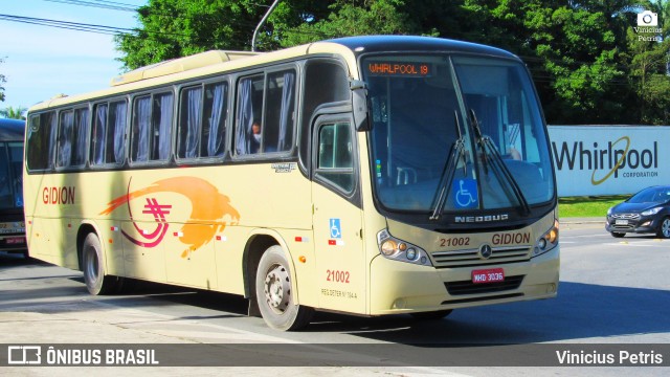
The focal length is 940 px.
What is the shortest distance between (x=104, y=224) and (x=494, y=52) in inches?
314

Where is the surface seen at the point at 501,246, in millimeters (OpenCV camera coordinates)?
(1798, 626, 10086)

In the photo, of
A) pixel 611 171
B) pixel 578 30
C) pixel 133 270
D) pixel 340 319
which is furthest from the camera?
pixel 578 30

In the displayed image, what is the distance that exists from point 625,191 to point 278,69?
39.6 metres

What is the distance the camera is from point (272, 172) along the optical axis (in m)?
11.3

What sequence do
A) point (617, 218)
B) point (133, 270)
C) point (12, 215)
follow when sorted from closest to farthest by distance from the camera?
point (133, 270) → point (12, 215) → point (617, 218)

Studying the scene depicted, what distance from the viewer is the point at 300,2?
49469 millimetres

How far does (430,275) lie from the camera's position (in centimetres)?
959

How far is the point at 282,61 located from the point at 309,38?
116ft

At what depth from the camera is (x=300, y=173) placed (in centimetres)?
1067

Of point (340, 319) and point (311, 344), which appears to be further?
point (340, 319)

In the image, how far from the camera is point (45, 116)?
723 inches

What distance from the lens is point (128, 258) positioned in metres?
15.1

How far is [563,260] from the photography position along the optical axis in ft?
68.8

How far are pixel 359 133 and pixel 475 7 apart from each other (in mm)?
47526

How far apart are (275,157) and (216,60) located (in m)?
3.20

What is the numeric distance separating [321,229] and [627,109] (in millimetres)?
59424

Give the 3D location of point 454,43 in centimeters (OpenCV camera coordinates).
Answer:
(137, -166, 1070)

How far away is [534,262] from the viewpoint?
10.3m

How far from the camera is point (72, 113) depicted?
17250mm

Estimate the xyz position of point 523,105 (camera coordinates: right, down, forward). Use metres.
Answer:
(2.18, -0.96, 10.83)

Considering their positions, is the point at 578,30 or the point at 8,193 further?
the point at 578,30

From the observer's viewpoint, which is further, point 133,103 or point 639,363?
point 133,103
